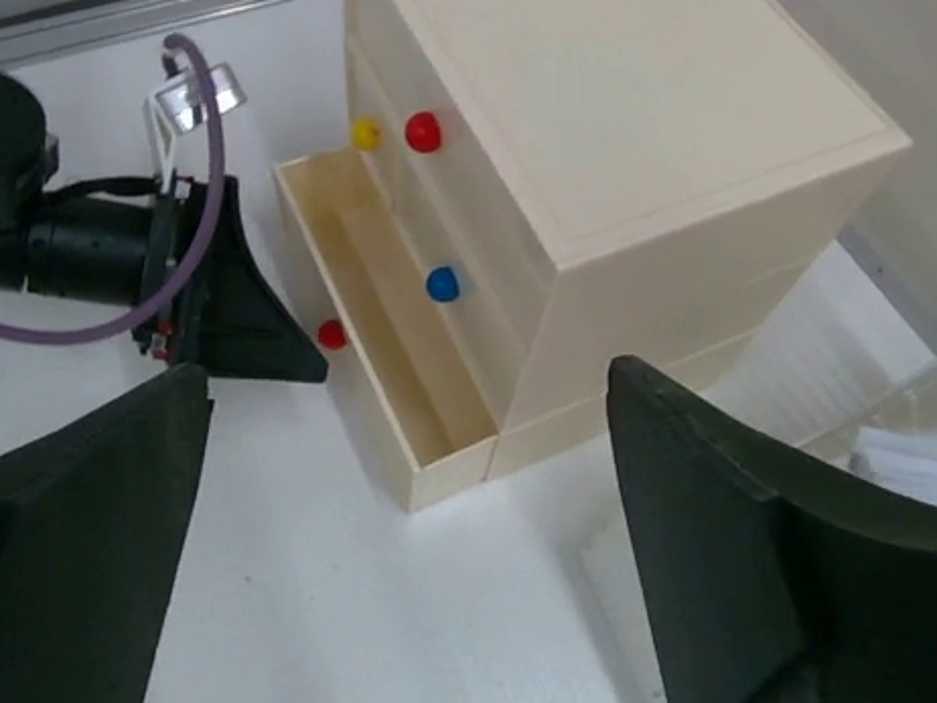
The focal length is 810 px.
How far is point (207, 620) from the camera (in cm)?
43.5
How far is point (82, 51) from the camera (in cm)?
68.2
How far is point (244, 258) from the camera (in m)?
0.402
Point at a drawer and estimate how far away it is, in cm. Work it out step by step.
Location: (398, 375)
Edges: (291, 163), (455, 491)
Apparent size = sqrt((455 - 291)**2 + (491 - 163)**2) = 367 px
Real size ~ 23.1 cm
Depth = focal length * real size / apparent size = 810 * 23.1 / 367 = 51.0 cm
